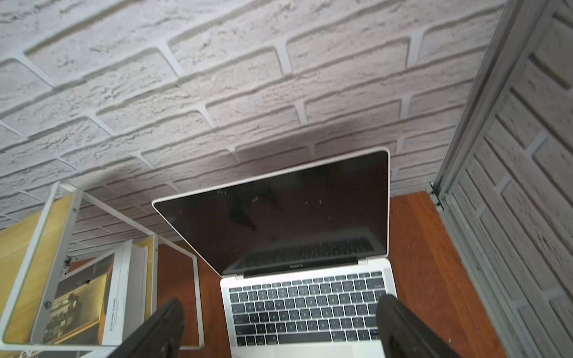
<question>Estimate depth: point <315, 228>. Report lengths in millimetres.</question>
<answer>327 millimeters</answer>
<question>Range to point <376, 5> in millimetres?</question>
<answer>263 millimeters</answer>
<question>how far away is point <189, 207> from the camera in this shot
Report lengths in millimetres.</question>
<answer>296 millimeters</answer>
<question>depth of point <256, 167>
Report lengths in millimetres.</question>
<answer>465 millimeters</answer>
